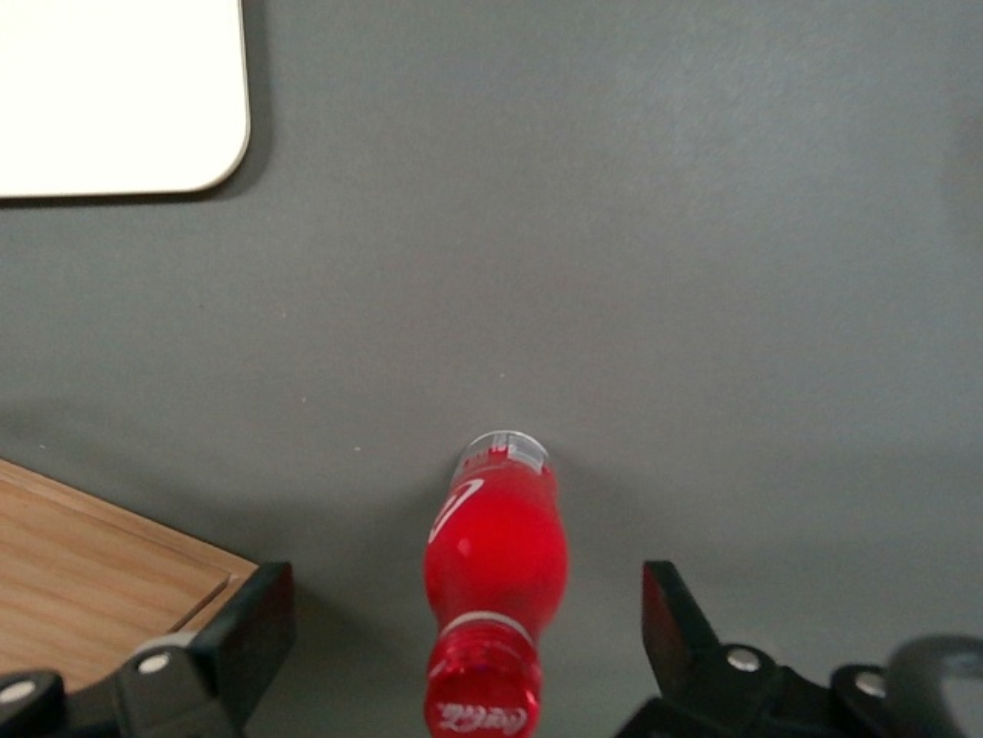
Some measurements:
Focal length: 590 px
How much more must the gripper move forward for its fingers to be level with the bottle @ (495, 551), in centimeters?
2.9 cm.
